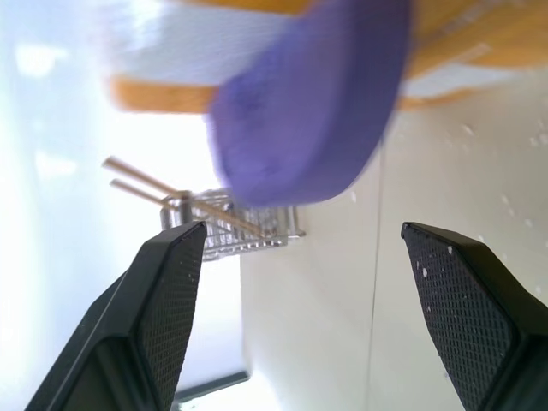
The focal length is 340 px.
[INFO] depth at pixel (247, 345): 0.719 metres
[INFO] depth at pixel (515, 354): 0.059 metres
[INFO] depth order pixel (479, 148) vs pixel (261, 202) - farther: pixel (479, 148)
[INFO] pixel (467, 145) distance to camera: 0.211 metres
